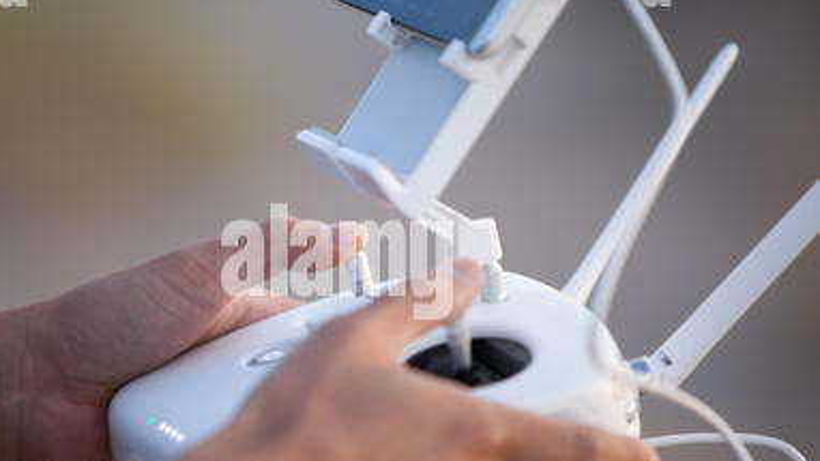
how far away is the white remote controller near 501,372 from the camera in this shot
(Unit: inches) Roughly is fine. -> Maybe 24 inches.
